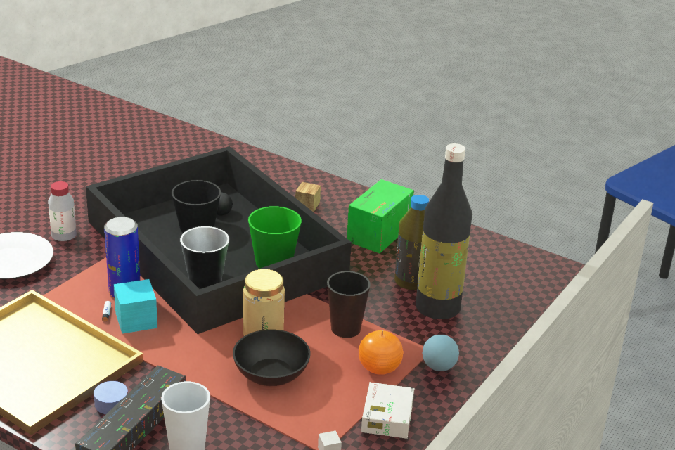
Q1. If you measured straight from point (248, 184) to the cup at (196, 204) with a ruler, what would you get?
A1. 0.6ft

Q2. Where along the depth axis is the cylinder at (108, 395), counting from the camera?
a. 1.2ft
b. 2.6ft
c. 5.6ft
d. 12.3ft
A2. c

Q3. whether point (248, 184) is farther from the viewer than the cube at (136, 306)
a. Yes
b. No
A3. a

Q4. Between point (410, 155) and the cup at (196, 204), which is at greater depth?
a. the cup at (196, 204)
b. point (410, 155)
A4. b

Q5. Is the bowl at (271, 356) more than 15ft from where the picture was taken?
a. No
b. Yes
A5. a

